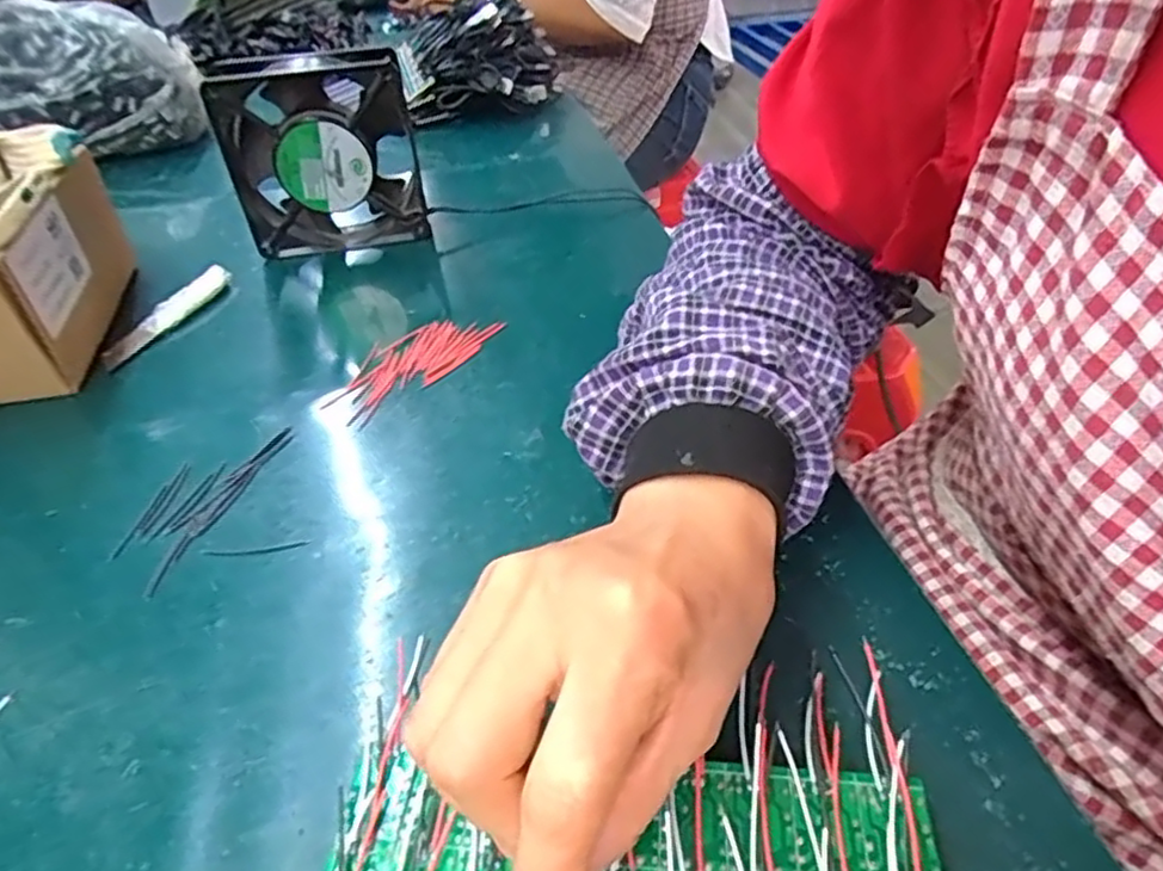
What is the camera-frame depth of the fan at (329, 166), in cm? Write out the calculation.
Edge pixels: (296, 54), (333, 252)
Physical size parallel to the image plane: about 13.6 cm
Apparent size = sqrt((333 - 296)^2 + (252 - 54)^2) = 201 px
Focal length: about 740 px
Distance = focal length * physical size / apparent size = 740 * 13.6 / 201 = 50.1 cm
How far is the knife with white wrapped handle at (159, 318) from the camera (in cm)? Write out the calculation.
Edge pixels: (102, 362), (229, 271)
Physical size parallel to the image plane: about 9.8 cm
Apparent size = sqrt((229 - 102)^2 + (362 - 271)^2) = 156 px
Distance = focal length * physical size / apparent size = 740 * 9.8 / 156 = 46.5 cm
